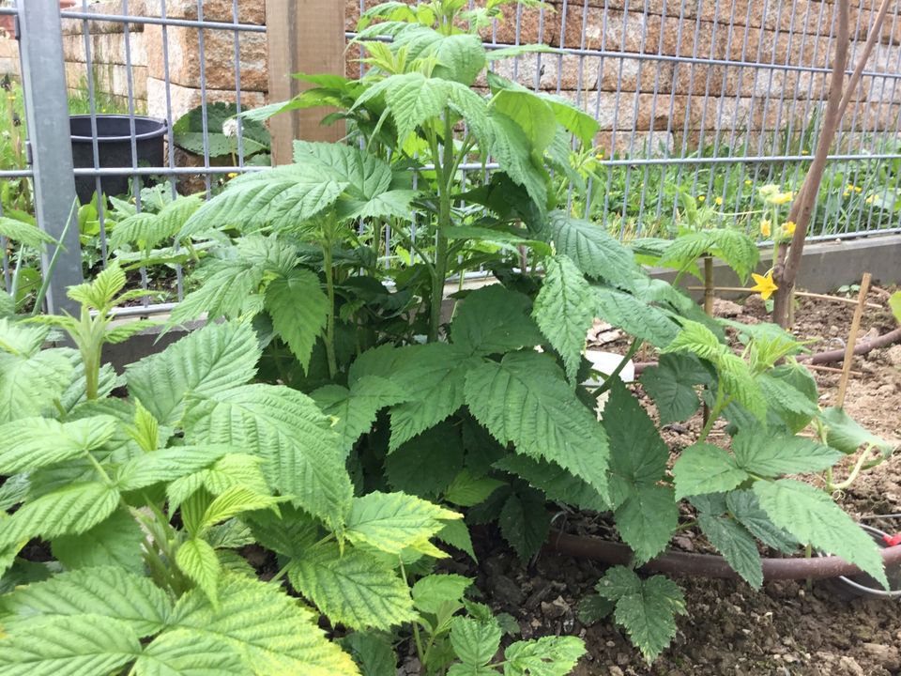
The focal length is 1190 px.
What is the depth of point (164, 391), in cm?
167.4
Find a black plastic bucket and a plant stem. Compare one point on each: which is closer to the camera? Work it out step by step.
Black plastic bucket: at (114, 149), depth ≈ 320.6 cm
Plant stem: at (442, 224), depth ≈ 191.1 cm
Compare the depths: 191.1 < 320.6
Closer: plant stem
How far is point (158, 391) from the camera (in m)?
1.674
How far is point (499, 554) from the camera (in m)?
2.066
